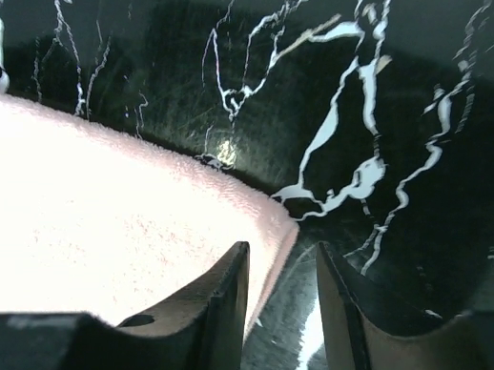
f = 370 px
How far into the scene is the pale pink towel @ (98, 221), counting from the camera? In millimetres, please. No need to be exact. About 211 mm
How far apart sideways are the gripper tips and the pale pink towel @ (98, 221), and in what direction? In millimetres, please. No need to be exact. Left: 104 mm
